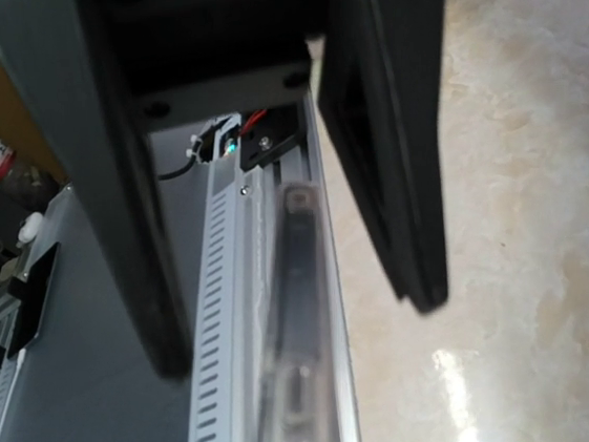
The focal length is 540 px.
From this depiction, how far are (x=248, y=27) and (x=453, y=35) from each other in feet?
1.069

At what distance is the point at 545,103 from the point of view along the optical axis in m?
0.306

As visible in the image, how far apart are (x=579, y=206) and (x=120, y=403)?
36.3 centimetres

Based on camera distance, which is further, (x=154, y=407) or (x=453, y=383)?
(x=154, y=407)

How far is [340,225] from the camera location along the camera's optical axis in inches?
14.44

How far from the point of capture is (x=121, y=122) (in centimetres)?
9.1

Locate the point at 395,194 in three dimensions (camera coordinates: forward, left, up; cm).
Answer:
(10.3, -2.0, 0.5)

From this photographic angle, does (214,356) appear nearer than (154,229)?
No

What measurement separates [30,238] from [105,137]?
83.4 cm

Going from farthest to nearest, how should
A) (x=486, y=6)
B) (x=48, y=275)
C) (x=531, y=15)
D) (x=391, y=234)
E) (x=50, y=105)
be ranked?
(x=48, y=275) > (x=486, y=6) > (x=531, y=15) > (x=391, y=234) > (x=50, y=105)

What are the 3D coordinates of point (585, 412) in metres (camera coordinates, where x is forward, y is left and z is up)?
(0.200, -0.121, -0.079)

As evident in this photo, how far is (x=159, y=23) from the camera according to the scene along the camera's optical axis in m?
0.115

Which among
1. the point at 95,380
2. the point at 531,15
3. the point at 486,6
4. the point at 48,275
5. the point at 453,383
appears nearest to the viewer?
the point at 453,383

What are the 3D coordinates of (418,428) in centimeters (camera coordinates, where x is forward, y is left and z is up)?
(24.6, -6.0, -10.0)

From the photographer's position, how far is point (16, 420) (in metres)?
0.518

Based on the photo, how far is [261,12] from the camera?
0.398 feet

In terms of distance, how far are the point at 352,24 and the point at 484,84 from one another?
0.277 meters

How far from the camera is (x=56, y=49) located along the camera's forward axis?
86mm

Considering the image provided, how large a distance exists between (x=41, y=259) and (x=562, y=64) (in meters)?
0.680

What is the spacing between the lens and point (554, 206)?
265 mm

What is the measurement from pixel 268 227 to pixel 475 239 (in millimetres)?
175

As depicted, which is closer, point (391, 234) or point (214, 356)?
point (391, 234)

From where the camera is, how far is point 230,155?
523 mm
